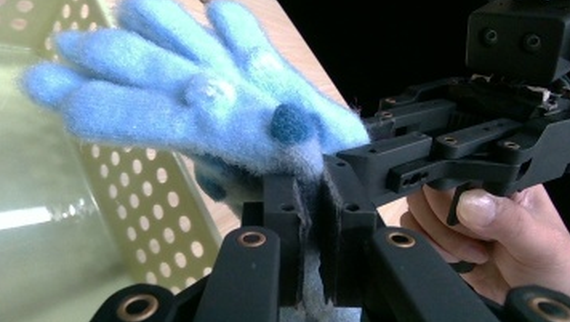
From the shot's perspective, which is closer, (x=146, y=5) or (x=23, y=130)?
(x=146, y=5)

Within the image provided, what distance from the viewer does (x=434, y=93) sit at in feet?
0.641

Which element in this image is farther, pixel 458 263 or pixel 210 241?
pixel 458 263

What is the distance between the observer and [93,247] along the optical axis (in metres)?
0.211

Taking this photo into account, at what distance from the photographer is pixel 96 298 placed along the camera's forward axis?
19.8 centimetres

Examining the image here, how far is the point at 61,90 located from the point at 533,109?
0.177 metres

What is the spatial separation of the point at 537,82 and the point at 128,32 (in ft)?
0.594

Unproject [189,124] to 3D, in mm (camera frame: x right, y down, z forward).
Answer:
(-26, -10, 93)

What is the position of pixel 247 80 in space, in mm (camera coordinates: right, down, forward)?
(-11, -24, 102)

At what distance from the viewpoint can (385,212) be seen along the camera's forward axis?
21.08 inches

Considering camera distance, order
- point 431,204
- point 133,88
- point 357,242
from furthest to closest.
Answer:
point 431,204
point 133,88
point 357,242

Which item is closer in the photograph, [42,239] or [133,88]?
[133,88]

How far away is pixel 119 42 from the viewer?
95 millimetres

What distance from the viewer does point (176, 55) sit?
0.331 ft

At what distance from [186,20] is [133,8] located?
0.015 m

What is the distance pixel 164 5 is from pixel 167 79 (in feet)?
0.075

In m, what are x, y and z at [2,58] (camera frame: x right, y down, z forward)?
(-0.195, -0.071, 0.232)

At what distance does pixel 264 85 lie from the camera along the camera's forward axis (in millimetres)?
104

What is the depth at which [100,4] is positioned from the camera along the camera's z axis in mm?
211

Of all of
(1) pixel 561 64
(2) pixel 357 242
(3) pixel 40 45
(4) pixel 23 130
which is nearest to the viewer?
(2) pixel 357 242

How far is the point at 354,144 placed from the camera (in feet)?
0.435

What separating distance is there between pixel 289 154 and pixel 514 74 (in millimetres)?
146
